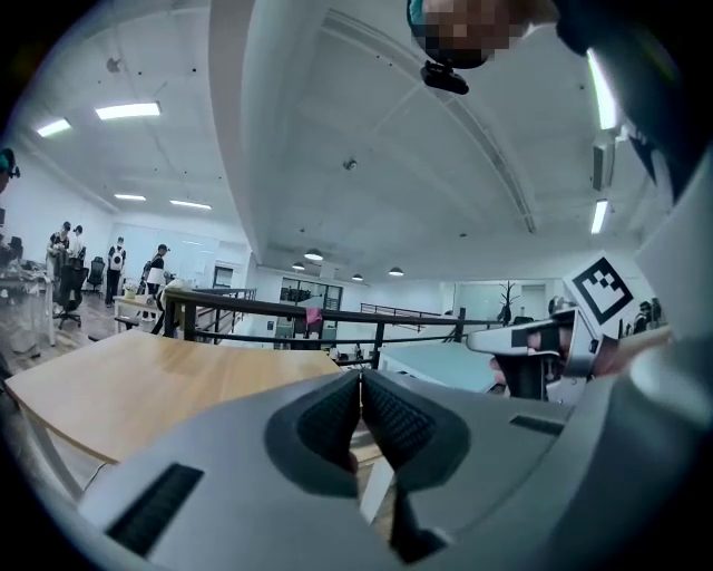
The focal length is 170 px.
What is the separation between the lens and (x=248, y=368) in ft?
1.985

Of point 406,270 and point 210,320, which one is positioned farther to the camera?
point 406,270

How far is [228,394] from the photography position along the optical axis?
40.0 centimetres

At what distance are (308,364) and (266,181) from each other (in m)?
2.920

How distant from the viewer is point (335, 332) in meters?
7.257

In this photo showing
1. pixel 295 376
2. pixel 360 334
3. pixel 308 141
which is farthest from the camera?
pixel 360 334

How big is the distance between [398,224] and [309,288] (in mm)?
4111

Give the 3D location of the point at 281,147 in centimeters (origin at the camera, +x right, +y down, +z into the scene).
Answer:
(-125.4, -226.2, 215.6)

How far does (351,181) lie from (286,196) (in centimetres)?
157.1

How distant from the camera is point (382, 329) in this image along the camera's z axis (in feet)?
4.569

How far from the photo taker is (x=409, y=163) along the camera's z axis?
236.0cm

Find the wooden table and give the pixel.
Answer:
(145, 380)

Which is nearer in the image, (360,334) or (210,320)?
(210,320)

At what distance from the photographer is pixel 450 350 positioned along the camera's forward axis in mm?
1438

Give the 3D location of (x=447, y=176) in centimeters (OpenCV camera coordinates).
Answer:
(158.4, -192.8, 246.4)

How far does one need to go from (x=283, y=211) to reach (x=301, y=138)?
2216 millimetres

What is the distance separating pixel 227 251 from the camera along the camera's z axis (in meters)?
4.064

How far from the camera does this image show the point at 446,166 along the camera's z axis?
7.399ft
